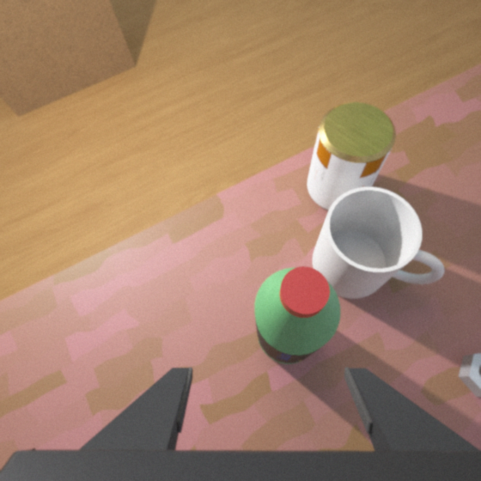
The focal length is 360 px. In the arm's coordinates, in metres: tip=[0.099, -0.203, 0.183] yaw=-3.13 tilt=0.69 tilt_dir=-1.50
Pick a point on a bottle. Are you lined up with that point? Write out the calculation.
Bottle: at (301, 302)
Spot straight below the gripper: (265, 382)
Offset right in the picture ~ 0.022 m
Offset up in the picture ~ 0.042 m
Picture right, in the arm's axes = (cos(yaw), sin(yaw)) = (cos(-3.13), sin(-3.13)) = (-1.000, -0.012)
Picture up, in the arm's axes = (-sin(yaw), cos(yaw)) = (0.012, -1.000)
Move = offset right * picture right + offset up * picture up = 0.022 * (-1.000, -0.012) + 0.042 * (0.012, -1.000) = (-0.021, -0.042) m
New position = tip + move = (0.099, -0.203) + (-0.021, -0.042) = (0.078, -0.245) m
Distance to move = sqrt((-0.021)**2 + (-0.042)**2) = 0.047 m
Lined up (within 0.02 m)? 0.047 >= 0.02, so no
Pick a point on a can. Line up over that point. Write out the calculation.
Can: at (349, 150)
Spot straight below the gripper: (265, 382)
Offset right in the picture ~ 0.083 m
Offset up in the picture ~ 0.203 m
Picture right, in the arm's axes = (cos(yaw), sin(yaw)) = (cos(-3.13), sin(-3.13)) = (-1.000, -0.012)
Picture up, in the arm's axes = (-sin(yaw), cos(yaw)) = (0.012, -1.000)
Move = offset right * picture right + offset up * picture up = 0.083 * (-1.000, -0.012) + 0.203 * (0.012, -1.000) = (-0.081, -0.204) m
New position = tip + move = (0.099, -0.203) + (-0.081, -0.204) = (0.018, -0.407) m
Distance to move = sqrt((-0.081)**2 + (-0.204)**2) = 0.219 m
Already lined up (within 0.02 m)? 0.219 >= 0.02, so no
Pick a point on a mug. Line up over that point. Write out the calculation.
Mug: at (371, 243)
Spot straight below the gripper: (265, 382)
Offset right in the picture ~ 0.127 m
Offset up in the picture ~ 0.151 m
Picture right, in the arm's axes = (cos(yaw), sin(yaw)) = (cos(-3.13), sin(-3.13)) = (-1.000, -0.012)
Picture up, in the arm's axes = (-sin(yaw), cos(yaw)) = (0.012, -1.000)
Move = offset right * picture right + offset up * picture up = 0.127 * (-1.000, -0.012) + 0.151 * (0.012, -1.000) = (-0.125, -0.153) m
New position = tip + move = (0.099, -0.203) + (-0.125, -0.153) = (-0.026, -0.356) m
Distance to move = sqrt((-0.125)**2 + (-0.153)**2) = 0.198 m
Already lined up (within 0.02 m)? 0.198 >= 0.02, so no
